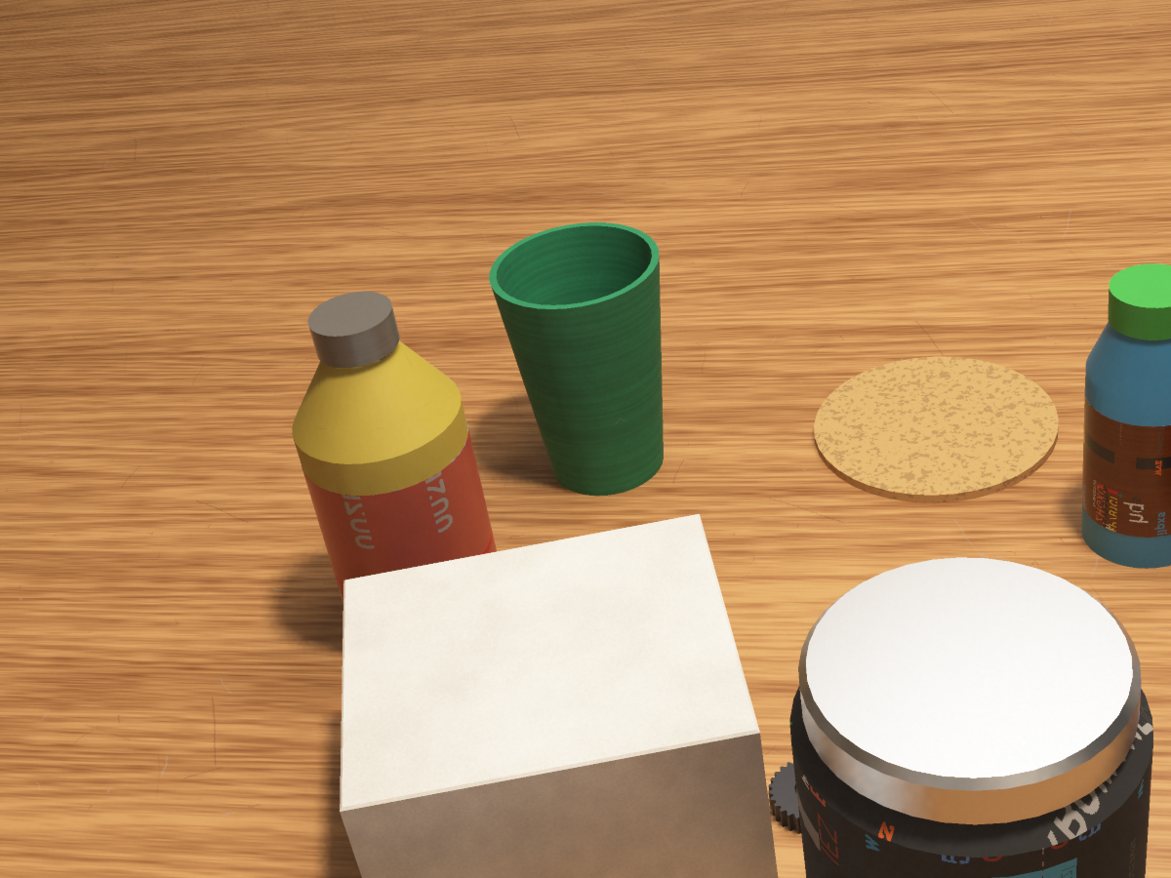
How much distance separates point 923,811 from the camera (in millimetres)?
379

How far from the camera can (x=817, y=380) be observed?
2.489 ft

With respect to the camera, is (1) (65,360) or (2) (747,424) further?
(1) (65,360)

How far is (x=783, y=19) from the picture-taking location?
43.89 inches

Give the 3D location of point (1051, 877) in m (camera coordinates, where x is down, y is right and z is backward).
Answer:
(0.101, 0.107, -0.384)

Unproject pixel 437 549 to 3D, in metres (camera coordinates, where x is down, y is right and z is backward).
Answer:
(0.041, -0.054, -0.612)

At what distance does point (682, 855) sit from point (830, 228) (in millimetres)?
442

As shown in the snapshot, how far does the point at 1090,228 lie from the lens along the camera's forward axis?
833 mm

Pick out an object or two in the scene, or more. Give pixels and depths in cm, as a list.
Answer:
- box [552, 716]: 50.4 cm
- coaster [936, 429]: 70.8 cm

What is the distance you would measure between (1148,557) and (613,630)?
8.65 inches

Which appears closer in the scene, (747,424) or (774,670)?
(774,670)

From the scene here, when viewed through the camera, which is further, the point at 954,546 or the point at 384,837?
the point at 954,546

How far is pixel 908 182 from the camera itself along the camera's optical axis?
0.900m

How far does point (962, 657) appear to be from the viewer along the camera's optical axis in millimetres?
403

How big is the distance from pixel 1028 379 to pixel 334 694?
0.327m

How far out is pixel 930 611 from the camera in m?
0.418

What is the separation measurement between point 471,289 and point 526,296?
0.581 ft

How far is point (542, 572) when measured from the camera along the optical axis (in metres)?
0.561
